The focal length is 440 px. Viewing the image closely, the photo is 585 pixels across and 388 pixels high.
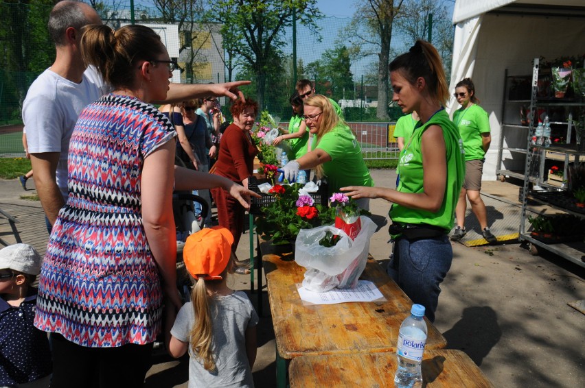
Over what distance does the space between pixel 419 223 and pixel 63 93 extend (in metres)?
1.91

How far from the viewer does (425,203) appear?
7.07 ft

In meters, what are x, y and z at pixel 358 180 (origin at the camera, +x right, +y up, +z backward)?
(0.54, 0.11, -3.63)

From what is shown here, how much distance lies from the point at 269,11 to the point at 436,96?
40.4 ft

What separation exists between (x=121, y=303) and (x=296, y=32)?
429 inches

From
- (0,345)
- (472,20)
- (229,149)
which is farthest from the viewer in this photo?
(472,20)

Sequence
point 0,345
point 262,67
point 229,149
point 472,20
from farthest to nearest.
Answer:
point 262,67 → point 472,20 → point 229,149 → point 0,345

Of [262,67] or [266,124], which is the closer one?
[266,124]

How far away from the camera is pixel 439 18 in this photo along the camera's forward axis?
1259cm

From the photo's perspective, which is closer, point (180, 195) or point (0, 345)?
point (0, 345)

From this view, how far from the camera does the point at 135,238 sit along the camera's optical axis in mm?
1559

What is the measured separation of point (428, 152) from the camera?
2.10 m

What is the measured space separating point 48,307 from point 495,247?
5283mm

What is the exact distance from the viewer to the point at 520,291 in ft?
14.4

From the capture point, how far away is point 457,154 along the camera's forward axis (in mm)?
2174

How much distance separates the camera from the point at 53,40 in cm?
237

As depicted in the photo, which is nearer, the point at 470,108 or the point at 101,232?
the point at 101,232

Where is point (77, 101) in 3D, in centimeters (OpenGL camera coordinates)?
(-112, 48, -231)

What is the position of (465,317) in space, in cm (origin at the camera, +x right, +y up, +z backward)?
(151, -108, -388)

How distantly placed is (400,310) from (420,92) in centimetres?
106

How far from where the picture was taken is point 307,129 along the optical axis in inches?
206

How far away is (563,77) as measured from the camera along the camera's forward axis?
575cm

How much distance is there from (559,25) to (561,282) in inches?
253
